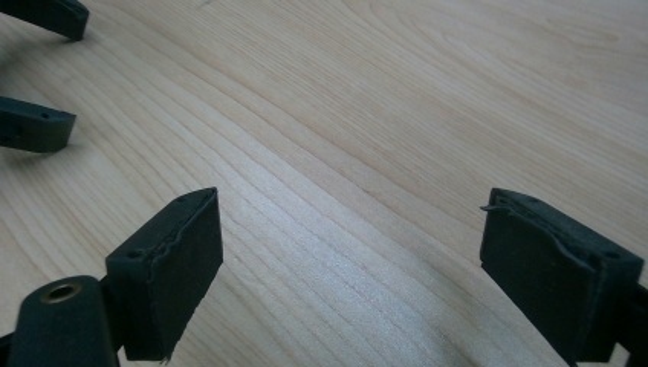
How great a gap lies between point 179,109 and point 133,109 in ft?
0.087

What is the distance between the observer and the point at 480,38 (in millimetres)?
188

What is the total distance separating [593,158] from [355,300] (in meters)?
0.119

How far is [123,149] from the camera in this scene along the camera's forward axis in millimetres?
165

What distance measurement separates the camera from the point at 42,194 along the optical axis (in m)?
0.154

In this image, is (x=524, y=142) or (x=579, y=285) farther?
(x=524, y=142)

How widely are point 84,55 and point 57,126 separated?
0.081 meters

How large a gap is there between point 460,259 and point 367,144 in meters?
0.064

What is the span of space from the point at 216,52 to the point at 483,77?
152mm

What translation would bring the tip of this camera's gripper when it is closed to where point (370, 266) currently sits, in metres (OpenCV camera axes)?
(0.009, 0.025, 0.012)

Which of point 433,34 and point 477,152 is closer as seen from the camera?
point 477,152

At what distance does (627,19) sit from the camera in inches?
7.38

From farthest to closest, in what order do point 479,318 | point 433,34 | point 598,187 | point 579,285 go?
point 433,34 > point 598,187 > point 479,318 > point 579,285

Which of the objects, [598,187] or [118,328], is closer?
[118,328]

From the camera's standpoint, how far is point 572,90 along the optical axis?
16.2 centimetres

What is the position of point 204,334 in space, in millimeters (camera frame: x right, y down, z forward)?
(-42, 53, 116)

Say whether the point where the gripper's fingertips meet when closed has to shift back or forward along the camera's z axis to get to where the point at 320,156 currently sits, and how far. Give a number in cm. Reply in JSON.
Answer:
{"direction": "forward", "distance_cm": 4.0}

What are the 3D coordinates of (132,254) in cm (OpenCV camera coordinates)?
(-3.6, 1.3, 6.2)

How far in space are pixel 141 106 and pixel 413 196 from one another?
0.493 ft

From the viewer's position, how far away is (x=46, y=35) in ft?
0.731

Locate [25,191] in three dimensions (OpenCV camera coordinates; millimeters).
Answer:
(-140, 4, 155)

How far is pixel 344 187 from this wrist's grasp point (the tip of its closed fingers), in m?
0.031

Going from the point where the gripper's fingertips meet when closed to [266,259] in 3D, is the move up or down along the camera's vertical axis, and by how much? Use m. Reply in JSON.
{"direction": "down", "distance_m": 0.023}

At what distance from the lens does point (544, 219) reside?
0.072 m

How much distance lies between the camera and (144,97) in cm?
18.3

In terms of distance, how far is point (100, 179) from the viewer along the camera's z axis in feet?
0.514

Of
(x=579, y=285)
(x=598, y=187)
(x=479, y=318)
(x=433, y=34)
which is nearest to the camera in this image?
(x=579, y=285)
